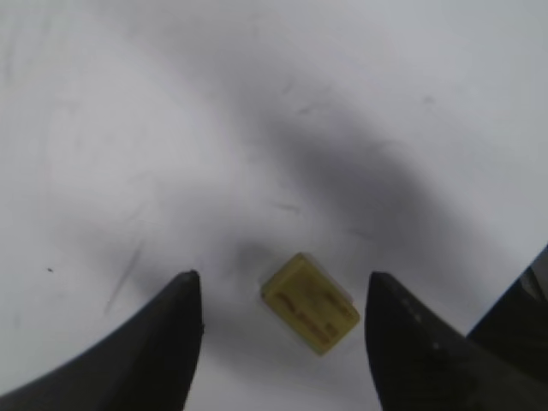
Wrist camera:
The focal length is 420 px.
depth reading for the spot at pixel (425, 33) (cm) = 16.6
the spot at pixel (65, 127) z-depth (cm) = 15.7
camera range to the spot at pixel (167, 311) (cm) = 9.3
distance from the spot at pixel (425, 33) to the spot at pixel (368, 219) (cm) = 7.6
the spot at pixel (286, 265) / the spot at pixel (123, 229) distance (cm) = 6.4
